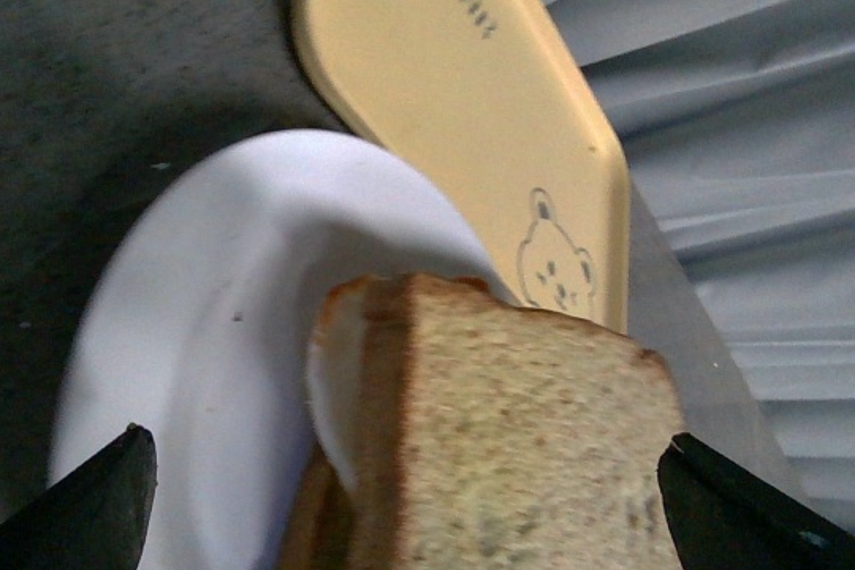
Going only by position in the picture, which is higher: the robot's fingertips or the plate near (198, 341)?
the plate near (198, 341)

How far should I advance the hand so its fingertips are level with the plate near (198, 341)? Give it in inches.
2.4

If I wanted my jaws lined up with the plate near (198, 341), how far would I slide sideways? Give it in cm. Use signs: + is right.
-4.7

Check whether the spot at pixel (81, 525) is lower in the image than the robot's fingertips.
yes

